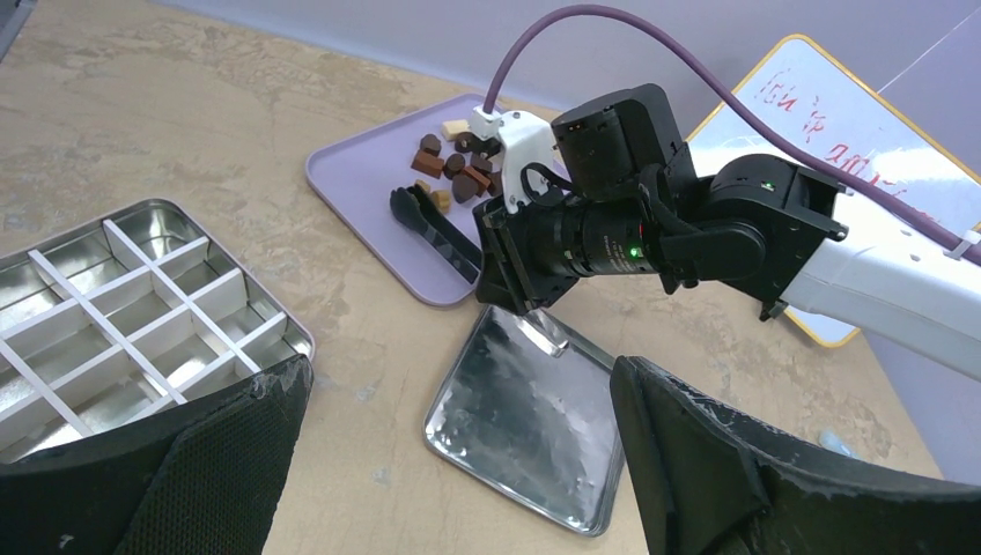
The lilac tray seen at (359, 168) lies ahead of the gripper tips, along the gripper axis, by 37.7 centimetres.
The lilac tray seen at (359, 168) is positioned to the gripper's left.
